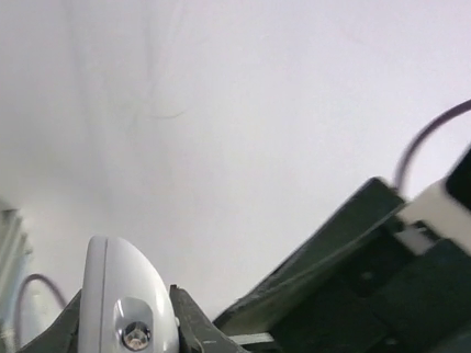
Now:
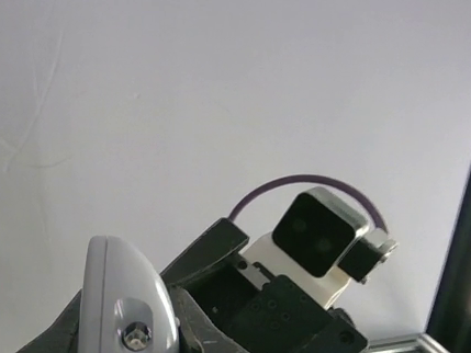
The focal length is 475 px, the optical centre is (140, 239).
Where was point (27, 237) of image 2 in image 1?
[151, 189]
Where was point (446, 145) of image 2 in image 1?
out of view
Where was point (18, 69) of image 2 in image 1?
[143, 17]
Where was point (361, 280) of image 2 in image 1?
out of view
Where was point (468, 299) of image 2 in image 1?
out of view
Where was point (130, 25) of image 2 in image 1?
out of view
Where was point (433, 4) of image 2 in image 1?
out of view
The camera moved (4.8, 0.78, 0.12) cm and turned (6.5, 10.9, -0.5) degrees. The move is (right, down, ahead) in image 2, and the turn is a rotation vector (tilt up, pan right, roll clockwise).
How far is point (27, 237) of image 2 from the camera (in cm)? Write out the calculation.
Same point in image 1: (151, 189)
Lens distortion: small
Corrected for the turn = (151, 189) rotated by (-6.5, -10.9, 0.5) degrees = (60, 243)
Parallax in x = 60 - 27 = 33 px
Pixels from centre = 60 - 140 = -80 px
Depth = (focal length * move right - pixels from centre * move ahead) / parallax = (475 * 4.8 - (-80) * 0.12) / 33 = (2280 - (-9.6)) / 33 = 2289.6 / 33 = 69.4 cm
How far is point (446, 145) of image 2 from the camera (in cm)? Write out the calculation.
Same point in image 1: out of view, so can't triangulate
Depth ≈ 75.9 cm
